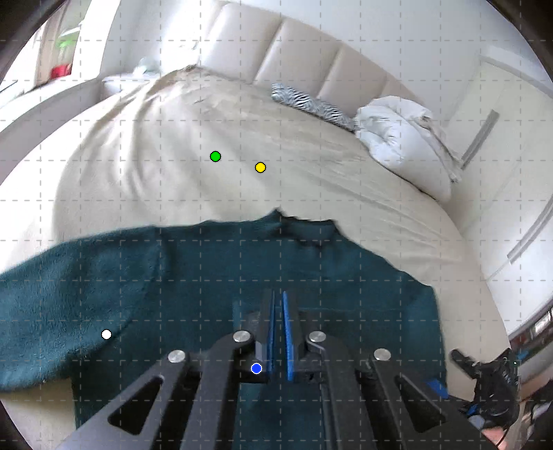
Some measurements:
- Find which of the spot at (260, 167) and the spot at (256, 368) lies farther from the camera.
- the spot at (260, 167)
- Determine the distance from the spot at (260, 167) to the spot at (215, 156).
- 9.3 centimetres
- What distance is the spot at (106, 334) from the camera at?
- 11.0 centimetres
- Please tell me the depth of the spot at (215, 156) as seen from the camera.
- 36.8 centimetres
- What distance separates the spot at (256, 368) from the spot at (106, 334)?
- 13.3 centimetres
